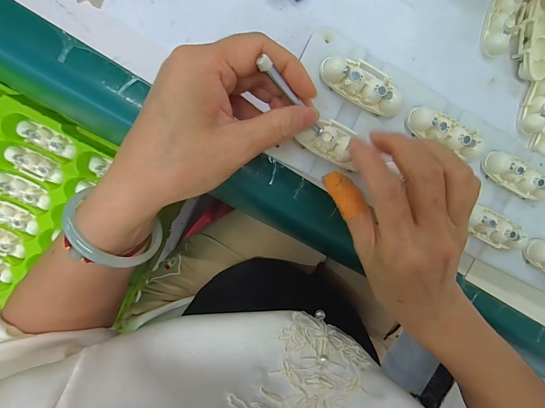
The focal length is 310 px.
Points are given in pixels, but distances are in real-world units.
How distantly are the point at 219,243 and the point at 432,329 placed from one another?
27.1 cm

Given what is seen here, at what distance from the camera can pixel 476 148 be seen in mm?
220

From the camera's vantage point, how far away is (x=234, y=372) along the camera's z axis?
23.6 centimetres

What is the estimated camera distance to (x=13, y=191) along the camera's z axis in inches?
13.88

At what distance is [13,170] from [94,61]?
7.98 inches

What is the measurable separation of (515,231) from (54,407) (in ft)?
1.079

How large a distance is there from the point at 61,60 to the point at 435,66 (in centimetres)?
27.8

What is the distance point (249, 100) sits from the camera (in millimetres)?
212

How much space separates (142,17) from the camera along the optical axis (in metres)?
0.224

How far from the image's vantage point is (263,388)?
23.1 centimetres

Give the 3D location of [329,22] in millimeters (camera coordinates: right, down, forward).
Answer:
(44, -138, 233)

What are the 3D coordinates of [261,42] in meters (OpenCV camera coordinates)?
(-0.005, -0.086, 0.165)

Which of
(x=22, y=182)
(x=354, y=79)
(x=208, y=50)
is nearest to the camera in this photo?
(x=208, y=50)

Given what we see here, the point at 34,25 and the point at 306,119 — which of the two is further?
the point at 34,25

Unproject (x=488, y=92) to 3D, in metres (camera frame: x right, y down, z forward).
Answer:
(0.183, -0.094, 0.249)

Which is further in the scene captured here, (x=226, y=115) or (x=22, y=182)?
(x=22, y=182)

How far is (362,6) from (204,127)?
0.170 metres

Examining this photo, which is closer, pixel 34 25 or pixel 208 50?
pixel 208 50

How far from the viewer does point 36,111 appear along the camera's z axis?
32.9 cm

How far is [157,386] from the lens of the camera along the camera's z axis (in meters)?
0.210

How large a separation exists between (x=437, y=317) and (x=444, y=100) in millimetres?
160

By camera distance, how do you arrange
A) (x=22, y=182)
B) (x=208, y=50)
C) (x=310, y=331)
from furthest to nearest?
1. (x=22, y=182)
2. (x=310, y=331)
3. (x=208, y=50)

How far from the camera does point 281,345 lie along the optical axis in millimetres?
257
